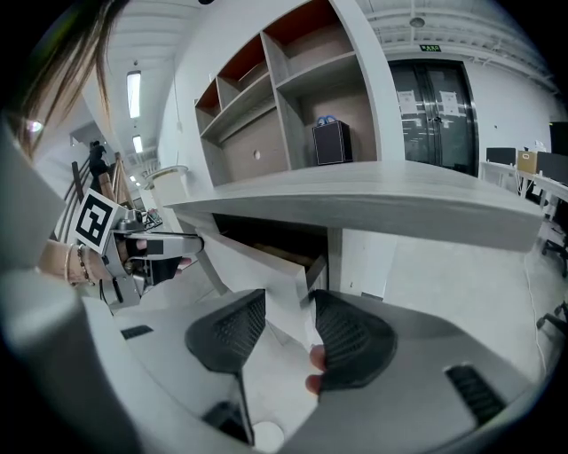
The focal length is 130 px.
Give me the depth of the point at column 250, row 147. ~621 millimetres
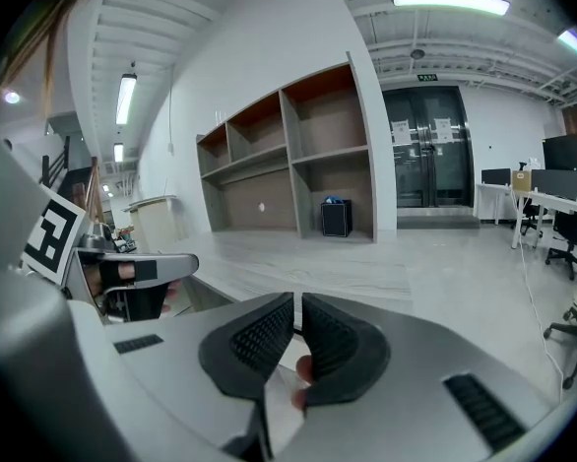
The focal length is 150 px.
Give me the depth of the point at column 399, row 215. ~2341 millimetres
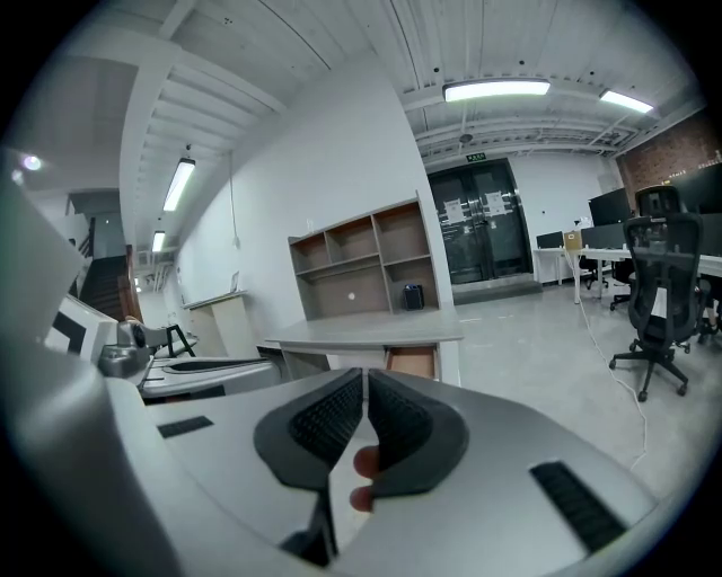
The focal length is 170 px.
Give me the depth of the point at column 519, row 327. ~1527 millimetres
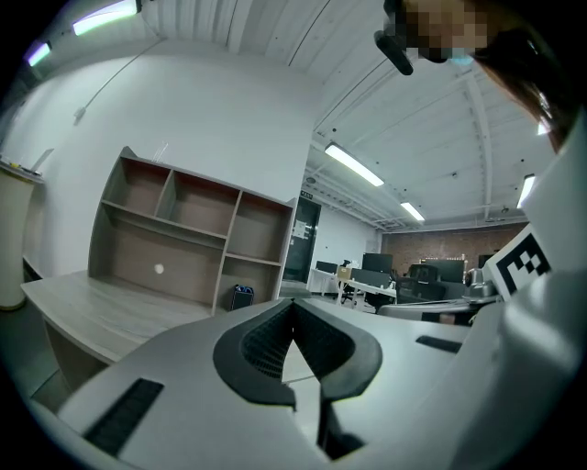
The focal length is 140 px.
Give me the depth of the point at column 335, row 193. ~3473 millimetres
